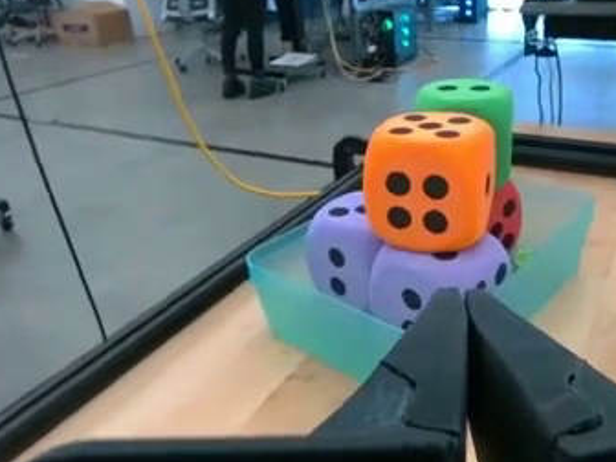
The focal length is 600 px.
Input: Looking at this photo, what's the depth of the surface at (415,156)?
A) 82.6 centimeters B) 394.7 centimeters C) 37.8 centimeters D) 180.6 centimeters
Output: C
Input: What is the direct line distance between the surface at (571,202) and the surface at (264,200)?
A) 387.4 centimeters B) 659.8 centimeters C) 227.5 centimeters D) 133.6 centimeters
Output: C
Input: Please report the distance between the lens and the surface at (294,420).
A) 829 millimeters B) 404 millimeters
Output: B
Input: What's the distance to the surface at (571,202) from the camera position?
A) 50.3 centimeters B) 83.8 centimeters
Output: A
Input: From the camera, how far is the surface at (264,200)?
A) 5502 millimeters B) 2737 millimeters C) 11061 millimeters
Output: B
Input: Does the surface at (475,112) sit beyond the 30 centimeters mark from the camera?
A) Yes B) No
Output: A
